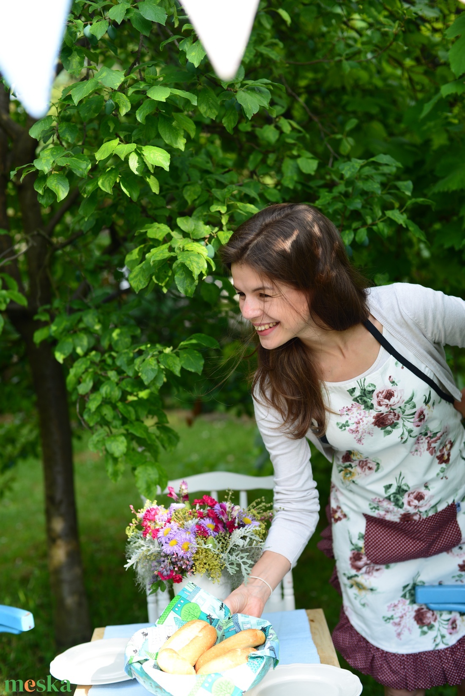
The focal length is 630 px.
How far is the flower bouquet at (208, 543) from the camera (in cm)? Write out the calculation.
Opposite edges: (126, 532), (267, 532)
Physical span ≈ 32.6 cm
Apparent span = 267 − 126 = 141 px
Depth = focal length × physical span ÷ apparent span = 630 × 32.6 ÷ 141 = 145.7 cm
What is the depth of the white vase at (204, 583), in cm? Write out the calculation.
Opposite edges: (174, 593), (232, 584)
Physical span ≈ 13.5 cm
Apparent span = √((232 − 174)² + (593 − 584)²) = 59 px
Depth = focal length × physical span ÷ apparent span = 630 × 13.5 ÷ 59 = 144.2 cm
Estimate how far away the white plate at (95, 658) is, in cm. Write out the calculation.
Opposite edges: (49, 667), (124, 660)
Physical span ≈ 17.6 cm
Apparent span = √((124 − 49)² + (667 − 660)²) = 75 px
Depth = focal length × physical span ÷ apparent span = 630 × 17.6 ÷ 75 = 147.8 cm
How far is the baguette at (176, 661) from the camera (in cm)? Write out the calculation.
Opposite edges: (161, 650), (191, 674)
Physical span ≈ 6.9 cm
Apparent span = √((191 − 161)² + (674 − 650)²) = 38 px
Depth = focal length × physical span ÷ apparent span = 630 × 6.9 ÷ 38 = 114.4 cm
